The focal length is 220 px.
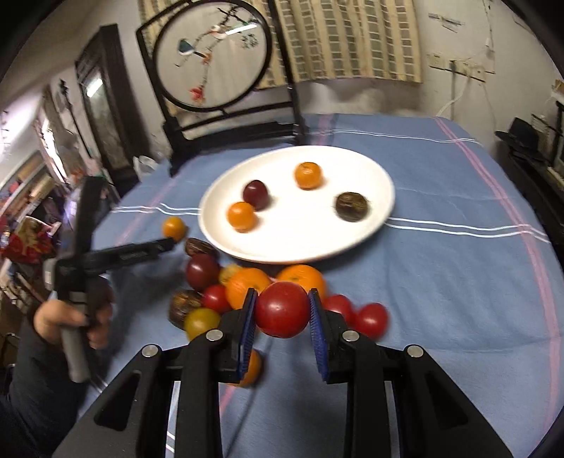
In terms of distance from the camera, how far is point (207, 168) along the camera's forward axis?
0.464m

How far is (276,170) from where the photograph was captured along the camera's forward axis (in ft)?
1.177

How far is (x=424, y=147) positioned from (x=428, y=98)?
73.7cm

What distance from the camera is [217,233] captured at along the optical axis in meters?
0.259

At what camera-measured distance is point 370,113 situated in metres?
0.907

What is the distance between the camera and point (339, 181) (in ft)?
1.008

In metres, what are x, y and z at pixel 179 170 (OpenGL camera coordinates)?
(-0.279, 0.185, -0.512)

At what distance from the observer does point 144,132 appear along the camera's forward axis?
1.268 m

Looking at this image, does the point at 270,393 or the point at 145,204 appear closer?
the point at 270,393

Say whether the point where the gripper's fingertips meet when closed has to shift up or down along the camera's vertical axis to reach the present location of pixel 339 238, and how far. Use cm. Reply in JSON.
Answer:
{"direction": "up", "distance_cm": 3.8}

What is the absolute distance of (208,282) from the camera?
0.677 feet

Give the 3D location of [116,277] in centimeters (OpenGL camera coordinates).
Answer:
(-26.7, -6.1, -26.9)

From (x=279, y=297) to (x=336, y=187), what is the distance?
0.233 metres

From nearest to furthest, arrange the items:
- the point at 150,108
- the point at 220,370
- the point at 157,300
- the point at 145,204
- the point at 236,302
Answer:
the point at 220,370
the point at 236,302
the point at 157,300
the point at 145,204
the point at 150,108

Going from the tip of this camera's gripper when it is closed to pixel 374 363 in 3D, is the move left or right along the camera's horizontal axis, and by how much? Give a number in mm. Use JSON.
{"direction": "right", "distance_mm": 29}

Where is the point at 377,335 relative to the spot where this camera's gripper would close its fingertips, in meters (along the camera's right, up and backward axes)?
(0.070, -0.036, -0.012)

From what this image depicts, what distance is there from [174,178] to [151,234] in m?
0.216

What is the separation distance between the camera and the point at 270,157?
0.364m

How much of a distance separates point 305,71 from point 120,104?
1.262m

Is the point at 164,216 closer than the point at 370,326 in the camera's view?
No

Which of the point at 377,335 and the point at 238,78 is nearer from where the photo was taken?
the point at 377,335

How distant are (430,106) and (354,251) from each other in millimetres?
1073

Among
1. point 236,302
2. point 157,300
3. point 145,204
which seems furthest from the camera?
point 145,204

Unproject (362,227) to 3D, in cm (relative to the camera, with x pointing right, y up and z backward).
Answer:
(8.8, 1.3, -23.0)

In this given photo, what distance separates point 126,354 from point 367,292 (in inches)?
10.78

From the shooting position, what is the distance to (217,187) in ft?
1.051

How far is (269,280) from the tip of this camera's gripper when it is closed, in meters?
0.063
